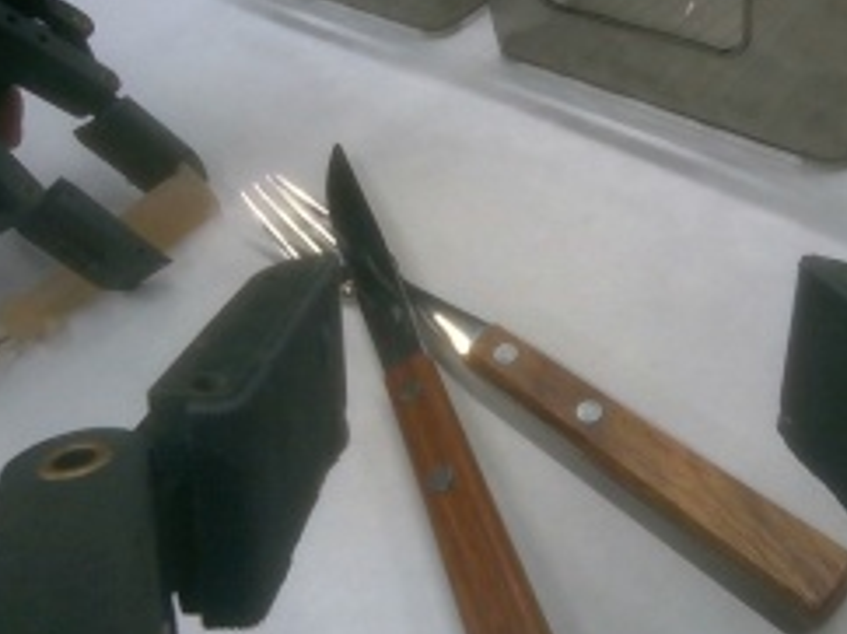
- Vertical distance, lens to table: 6 inches
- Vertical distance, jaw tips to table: 3 inches
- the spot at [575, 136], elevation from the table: 0 inches
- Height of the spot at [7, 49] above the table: 3 inches
